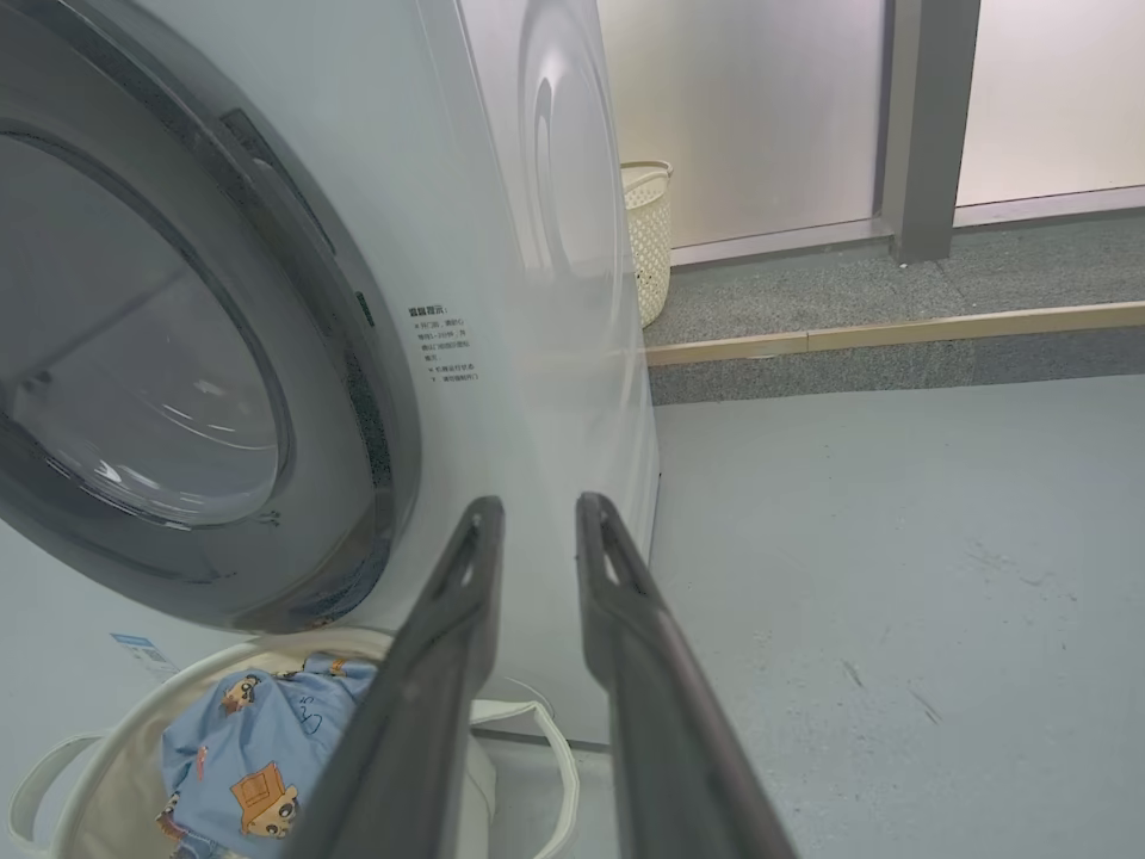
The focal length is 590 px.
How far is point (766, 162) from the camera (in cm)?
113.0
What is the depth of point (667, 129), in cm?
112.3
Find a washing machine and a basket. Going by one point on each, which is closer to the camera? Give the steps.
Washing machine: pixel (205, 248), depth: about 30.6 cm
Basket: pixel (645, 174), depth: about 98.5 cm
Compare the depths: 30.6 < 98.5
Closer: washing machine
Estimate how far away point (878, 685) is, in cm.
59.1
